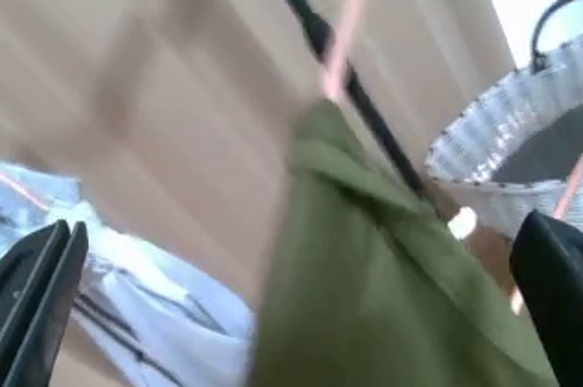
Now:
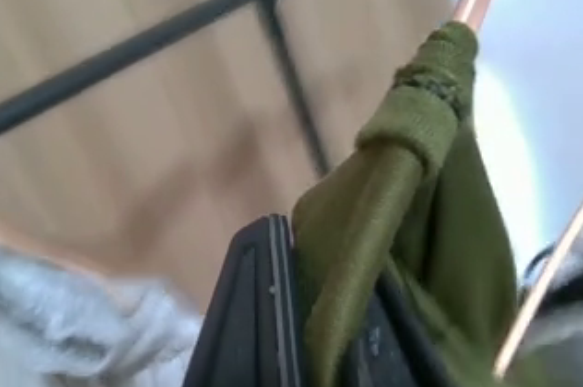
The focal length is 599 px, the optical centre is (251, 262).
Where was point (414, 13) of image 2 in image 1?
out of view
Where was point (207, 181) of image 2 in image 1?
[165, 34]
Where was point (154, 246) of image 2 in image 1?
[128, 120]
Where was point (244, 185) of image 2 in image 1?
[207, 29]
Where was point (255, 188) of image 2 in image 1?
[220, 30]
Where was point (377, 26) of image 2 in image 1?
out of view
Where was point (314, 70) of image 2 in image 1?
out of view
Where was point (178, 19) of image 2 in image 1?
out of view
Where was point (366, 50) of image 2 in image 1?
out of view
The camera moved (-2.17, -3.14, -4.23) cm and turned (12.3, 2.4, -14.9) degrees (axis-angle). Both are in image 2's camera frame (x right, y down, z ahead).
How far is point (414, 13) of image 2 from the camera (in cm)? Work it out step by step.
In image 1: out of view, so can't triangulate
Estimated depth ≈ 108.5 cm
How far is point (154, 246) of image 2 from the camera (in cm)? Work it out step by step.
In image 1: (128, 120)
Lens distortion: small
Corrected for the turn = (128, 120) rotated by (-12.3, -2.4, 14.9) degrees = (130, 220)
Disparity in y = 220 - 246 = -26 px
Pixels from centre = 220 - 262 = -42 px
Depth = (focal length · move down - pixels from centre · move ahead) / disparity = (599 · (-3.14) - (-42) · (-4.23)) / (-26) = (-1880.86 - 177.66) / (-26) = -2058.52 / (-26) = 79.2 cm
